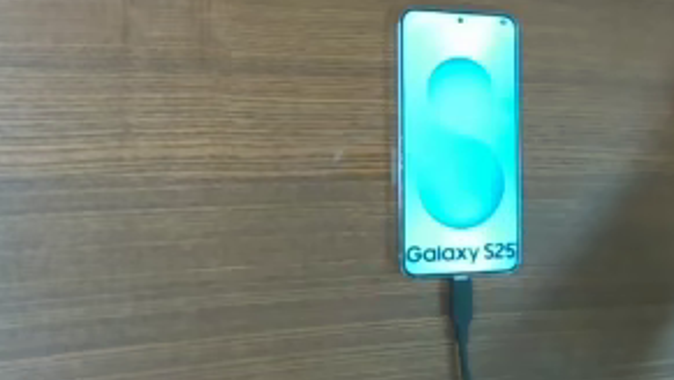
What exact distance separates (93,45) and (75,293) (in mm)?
119

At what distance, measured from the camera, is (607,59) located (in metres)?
0.440

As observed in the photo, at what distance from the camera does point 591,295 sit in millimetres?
437

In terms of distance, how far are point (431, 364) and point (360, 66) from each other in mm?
169

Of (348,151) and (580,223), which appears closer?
(348,151)

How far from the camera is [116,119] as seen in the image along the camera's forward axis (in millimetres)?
384

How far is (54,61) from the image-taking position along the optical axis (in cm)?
37.8

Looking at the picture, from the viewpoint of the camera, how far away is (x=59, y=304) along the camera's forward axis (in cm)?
37.8

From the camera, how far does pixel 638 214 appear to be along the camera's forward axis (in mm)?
444

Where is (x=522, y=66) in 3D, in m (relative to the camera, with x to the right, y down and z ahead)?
(0.109, -0.073, 0.428)

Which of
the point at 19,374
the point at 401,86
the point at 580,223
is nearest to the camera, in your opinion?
the point at 19,374

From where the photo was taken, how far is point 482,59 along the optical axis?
413mm

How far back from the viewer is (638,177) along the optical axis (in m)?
0.444

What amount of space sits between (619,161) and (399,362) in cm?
18.0

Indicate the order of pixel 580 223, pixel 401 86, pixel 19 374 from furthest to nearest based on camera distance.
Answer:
pixel 580 223 > pixel 401 86 > pixel 19 374

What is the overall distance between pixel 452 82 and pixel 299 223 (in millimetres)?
113

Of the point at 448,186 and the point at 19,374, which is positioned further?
the point at 448,186

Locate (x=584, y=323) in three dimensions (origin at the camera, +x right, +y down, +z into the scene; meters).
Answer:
(0.148, 0.080, 0.436)

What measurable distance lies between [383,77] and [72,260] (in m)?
0.179

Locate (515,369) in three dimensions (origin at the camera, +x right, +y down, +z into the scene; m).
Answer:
(0.103, 0.104, 0.427)

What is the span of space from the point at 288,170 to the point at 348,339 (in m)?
0.095

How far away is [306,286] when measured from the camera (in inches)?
15.84

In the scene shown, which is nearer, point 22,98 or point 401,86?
point 22,98
